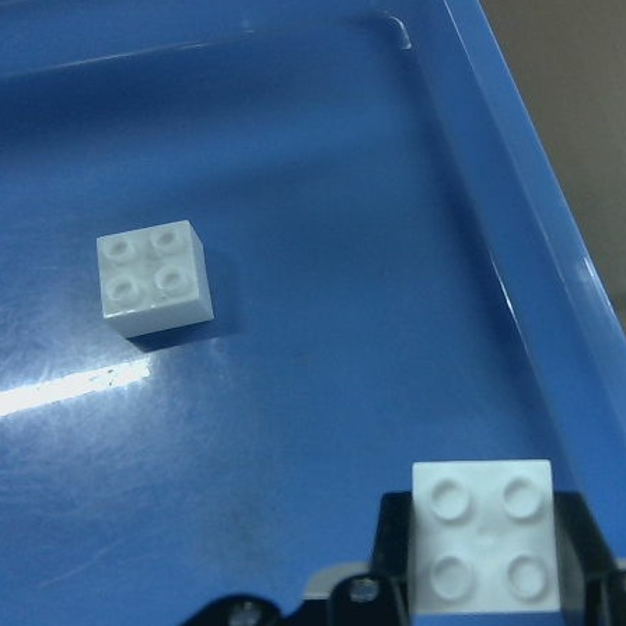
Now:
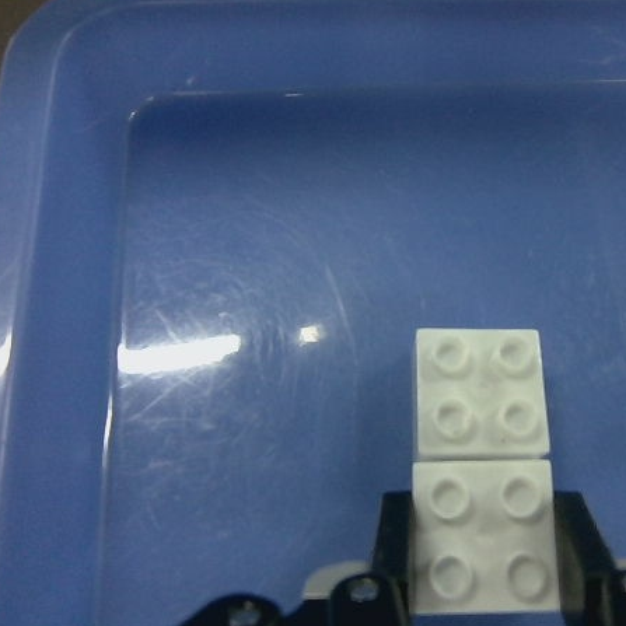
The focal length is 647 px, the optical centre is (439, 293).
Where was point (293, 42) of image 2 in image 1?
[18, 35]
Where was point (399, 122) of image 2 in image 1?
[120, 85]
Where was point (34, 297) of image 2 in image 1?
out of view
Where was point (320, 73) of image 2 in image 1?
[50, 56]
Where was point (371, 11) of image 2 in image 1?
[72, 1]
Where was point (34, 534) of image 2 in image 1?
out of view
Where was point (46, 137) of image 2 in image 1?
out of view
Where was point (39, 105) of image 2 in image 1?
out of view
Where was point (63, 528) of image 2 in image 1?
out of view
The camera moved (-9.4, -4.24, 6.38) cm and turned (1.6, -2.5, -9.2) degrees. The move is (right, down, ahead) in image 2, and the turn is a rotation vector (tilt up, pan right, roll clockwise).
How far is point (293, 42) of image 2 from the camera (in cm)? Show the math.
In image 1: (18, 35)
Lens distortion: small
Corrected for the turn = (18, 35) rotated by (-1.6, 2.5, 9.2) degrees = (105, 3)
Shift in x = 105 - 293 = -188 px
Pixels from centre = 105 - 439 = -334 px
Depth = (focal length * move right - pixels from centre * move ahead) / shift = (647 * (-9.4) - (-334) * 6.38) / (-188) = (-6081.8 - (-2130.92)) / (-188) = -3950.88 / (-188) = 21.0 cm
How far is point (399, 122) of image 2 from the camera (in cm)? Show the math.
In image 1: (120, 85)
Lens distortion: small
Corrected for the turn = (120, 85) rotated by (-1.6, 2.5, 9.2) degrees = (192, 64)
Shift in x = 192 - 399 = -207 px
Pixels from centre = 192 - 439 = -247 px
Depth = (focal length * move right - pixels from centre * move ahead) / shift = (647 * (-9.4) - (-247) * 6.38) / (-207) = (-6081.8 - (-1575.86)) / (-207) = -4505.94 / (-207) = 21.8 cm
